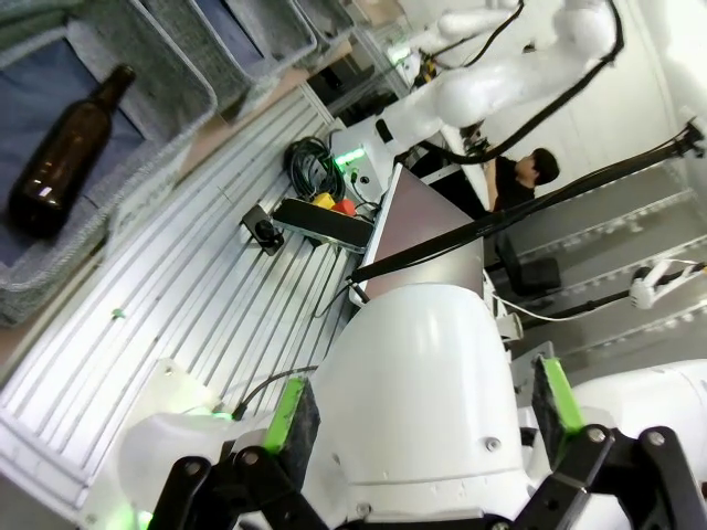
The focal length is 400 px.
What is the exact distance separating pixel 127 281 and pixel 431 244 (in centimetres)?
43.5

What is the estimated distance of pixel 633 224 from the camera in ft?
9.91

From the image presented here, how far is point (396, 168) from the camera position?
111.9 centimetres

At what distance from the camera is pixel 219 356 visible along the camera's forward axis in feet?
1.76

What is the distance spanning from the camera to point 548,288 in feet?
10.30

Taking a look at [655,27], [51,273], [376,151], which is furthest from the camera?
[655,27]

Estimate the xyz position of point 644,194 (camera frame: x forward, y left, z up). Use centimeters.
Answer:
(307.6, -278.5, 73.1)

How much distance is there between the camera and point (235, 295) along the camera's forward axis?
59.9 cm

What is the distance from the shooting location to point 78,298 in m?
0.39

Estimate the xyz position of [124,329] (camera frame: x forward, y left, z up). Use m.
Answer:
(0.430, 0.279, -0.071)

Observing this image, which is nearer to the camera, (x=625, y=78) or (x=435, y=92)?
(x=435, y=92)

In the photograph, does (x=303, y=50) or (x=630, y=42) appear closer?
(x=303, y=50)

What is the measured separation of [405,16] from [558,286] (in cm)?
246.8

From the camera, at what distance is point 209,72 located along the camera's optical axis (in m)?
0.39

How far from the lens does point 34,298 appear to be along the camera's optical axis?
0.19m

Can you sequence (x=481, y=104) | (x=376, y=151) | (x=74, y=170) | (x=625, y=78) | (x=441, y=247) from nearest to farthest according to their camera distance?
1. (x=74, y=170)
2. (x=441, y=247)
3. (x=481, y=104)
4. (x=376, y=151)
5. (x=625, y=78)

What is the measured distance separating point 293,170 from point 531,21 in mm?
2922

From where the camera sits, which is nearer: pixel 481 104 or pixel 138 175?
pixel 138 175

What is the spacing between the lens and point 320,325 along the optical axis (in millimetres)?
743

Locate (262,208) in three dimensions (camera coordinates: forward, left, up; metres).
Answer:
(0.713, 0.167, 0.115)

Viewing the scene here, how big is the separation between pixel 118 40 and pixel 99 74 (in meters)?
0.04

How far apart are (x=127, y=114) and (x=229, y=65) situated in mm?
121

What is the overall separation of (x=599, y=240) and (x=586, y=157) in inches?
34.64
